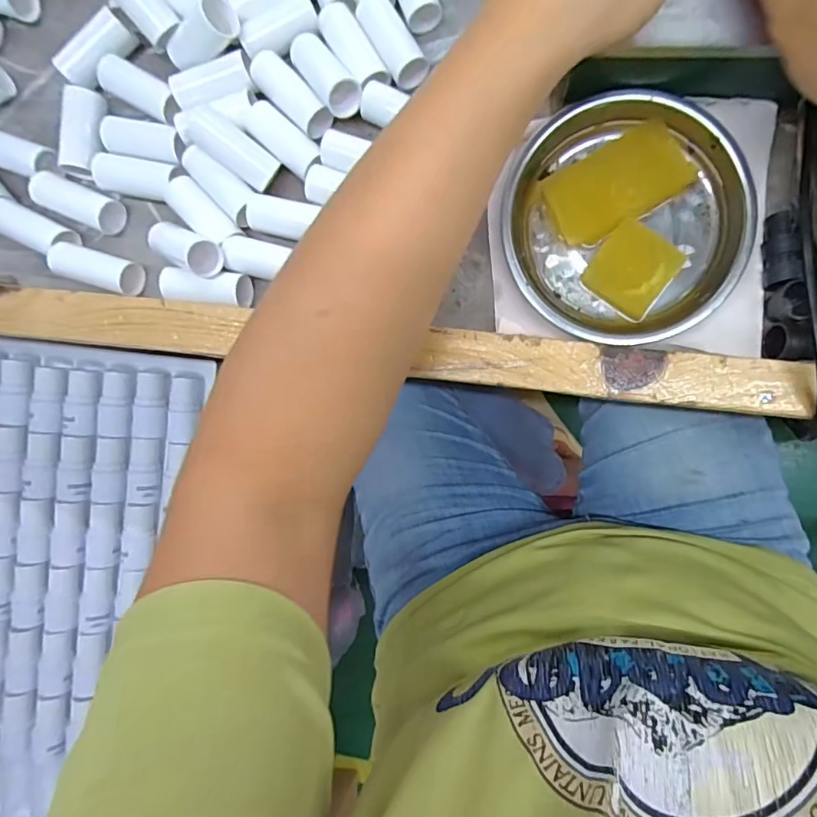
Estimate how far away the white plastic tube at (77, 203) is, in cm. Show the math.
Edge pixels: (28, 181), (125, 224)
Physical size ≈ 6.3 cm
Size in pixels = √((125 - 28)² + (224 - 181)²) = 106 px
Focal length ≈ 520 px
Distance = focal length · physical size / size in pixels = 520 · 6.3 / 106 = 30.9 cm
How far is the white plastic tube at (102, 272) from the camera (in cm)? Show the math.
Edge pixels: (46, 252), (145, 285)
Physical size ≈ 6.2 cm
Size in pixels = √((145 - 46)² + (285 - 252)²) = 104 px
Distance = focal length · physical size / size in pixels = 520 · 6.2 / 104 = 31.0 cm
